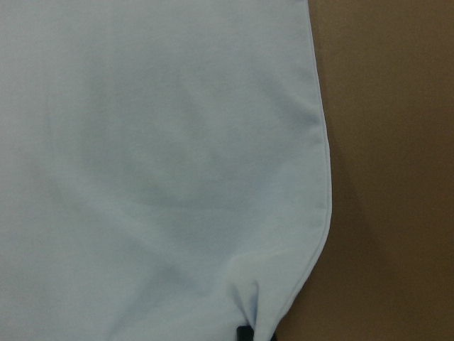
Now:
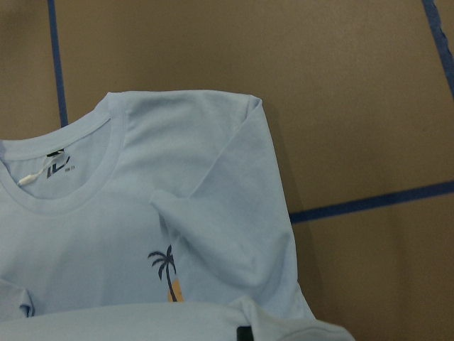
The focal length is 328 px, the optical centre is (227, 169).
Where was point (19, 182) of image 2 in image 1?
out of view
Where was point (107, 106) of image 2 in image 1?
out of view
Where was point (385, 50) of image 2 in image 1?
out of view
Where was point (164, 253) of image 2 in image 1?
out of view
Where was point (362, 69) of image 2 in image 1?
out of view
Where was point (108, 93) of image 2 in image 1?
out of view
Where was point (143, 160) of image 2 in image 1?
out of view
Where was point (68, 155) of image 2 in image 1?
out of view
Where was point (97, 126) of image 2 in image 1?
out of view
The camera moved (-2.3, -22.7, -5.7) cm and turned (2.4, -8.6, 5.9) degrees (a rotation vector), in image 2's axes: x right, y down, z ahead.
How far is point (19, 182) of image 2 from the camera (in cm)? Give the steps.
In image 1: out of view, so can't triangulate
Estimated depth: about 39.1 cm
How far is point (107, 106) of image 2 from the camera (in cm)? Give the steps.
In image 1: out of view, so can't triangulate
Estimated depth: about 37.3 cm
